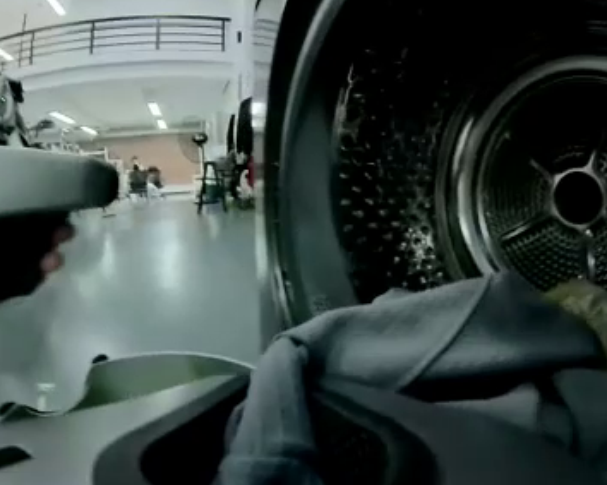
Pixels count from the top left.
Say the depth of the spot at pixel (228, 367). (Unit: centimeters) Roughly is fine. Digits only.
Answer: 26
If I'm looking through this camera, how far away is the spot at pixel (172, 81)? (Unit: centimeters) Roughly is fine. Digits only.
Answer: 404
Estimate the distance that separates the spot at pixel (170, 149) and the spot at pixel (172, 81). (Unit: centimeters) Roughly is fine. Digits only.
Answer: 172
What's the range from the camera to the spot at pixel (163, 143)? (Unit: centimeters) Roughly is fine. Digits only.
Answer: 529
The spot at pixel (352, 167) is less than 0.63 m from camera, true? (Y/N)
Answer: Y
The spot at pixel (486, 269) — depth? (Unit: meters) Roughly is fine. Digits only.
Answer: 0.51
